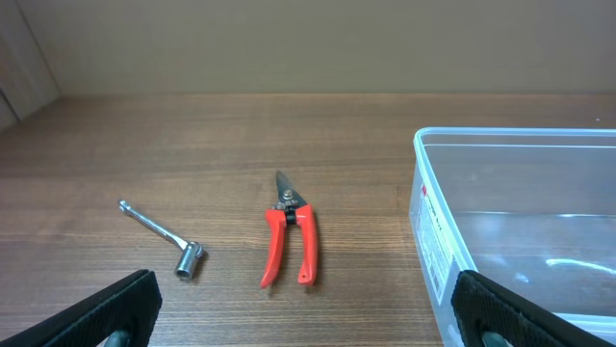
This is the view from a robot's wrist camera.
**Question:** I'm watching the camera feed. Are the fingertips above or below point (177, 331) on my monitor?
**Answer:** above

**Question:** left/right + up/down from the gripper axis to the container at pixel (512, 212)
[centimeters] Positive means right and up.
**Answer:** +21.9, -11.1

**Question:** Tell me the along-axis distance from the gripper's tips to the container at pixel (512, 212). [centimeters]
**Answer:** 21.2

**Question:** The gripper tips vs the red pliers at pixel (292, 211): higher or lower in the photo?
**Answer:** lower

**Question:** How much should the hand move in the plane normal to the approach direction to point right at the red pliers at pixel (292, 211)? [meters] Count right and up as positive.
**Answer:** -0.019, -0.113

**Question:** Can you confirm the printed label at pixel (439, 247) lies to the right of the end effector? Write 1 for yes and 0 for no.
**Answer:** 1

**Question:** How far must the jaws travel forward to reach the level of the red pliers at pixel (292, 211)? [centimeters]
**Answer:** 21.6

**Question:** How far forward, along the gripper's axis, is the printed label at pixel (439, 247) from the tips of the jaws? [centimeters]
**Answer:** 9.7

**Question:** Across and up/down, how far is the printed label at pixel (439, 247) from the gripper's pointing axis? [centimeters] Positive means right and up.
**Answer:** +8.8, -6.4

